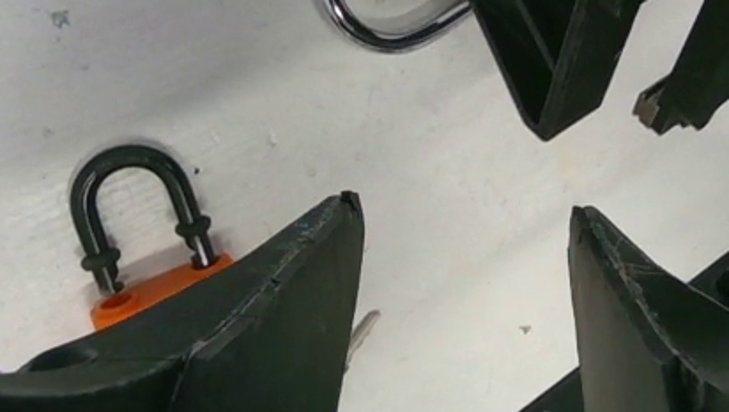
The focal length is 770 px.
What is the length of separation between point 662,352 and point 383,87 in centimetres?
19.4

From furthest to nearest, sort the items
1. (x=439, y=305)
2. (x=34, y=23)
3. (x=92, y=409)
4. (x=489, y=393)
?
1. (x=489, y=393)
2. (x=439, y=305)
3. (x=34, y=23)
4. (x=92, y=409)

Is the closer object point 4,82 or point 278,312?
point 278,312

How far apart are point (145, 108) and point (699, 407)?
199 millimetres

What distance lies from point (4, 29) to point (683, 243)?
291mm

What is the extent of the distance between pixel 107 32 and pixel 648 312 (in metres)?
0.177

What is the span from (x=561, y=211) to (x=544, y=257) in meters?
0.021

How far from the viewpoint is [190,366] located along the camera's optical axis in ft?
0.251

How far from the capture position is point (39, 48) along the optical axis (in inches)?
8.37

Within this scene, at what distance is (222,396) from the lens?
0.081 metres

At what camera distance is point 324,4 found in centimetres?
23.9

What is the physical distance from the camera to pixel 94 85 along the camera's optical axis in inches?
8.70

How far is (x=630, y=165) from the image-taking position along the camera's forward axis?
32.1 cm

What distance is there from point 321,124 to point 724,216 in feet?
0.732

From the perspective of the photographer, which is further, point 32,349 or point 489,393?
point 489,393

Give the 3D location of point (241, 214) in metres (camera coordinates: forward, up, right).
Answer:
(0.252, -0.002, -0.037)

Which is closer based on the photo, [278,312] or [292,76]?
[278,312]

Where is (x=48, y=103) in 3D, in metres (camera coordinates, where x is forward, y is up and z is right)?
(0.218, 0.028, -0.083)

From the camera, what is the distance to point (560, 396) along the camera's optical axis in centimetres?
34.4

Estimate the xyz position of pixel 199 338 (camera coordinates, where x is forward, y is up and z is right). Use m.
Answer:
(0.086, -0.014, -0.017)

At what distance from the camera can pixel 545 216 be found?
0.309 metres

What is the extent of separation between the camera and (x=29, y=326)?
235 millimetres

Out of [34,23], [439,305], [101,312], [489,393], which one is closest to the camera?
[34,23]
